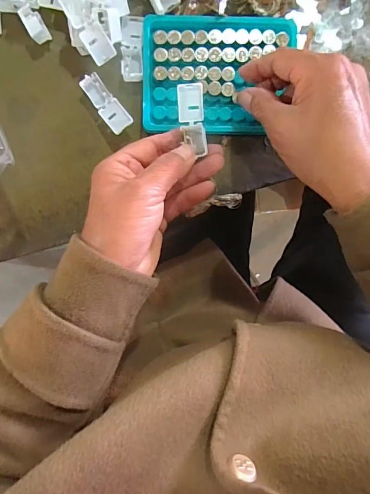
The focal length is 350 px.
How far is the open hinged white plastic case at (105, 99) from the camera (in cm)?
30.0
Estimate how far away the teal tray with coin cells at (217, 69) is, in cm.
29.8
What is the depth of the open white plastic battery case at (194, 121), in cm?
27.0
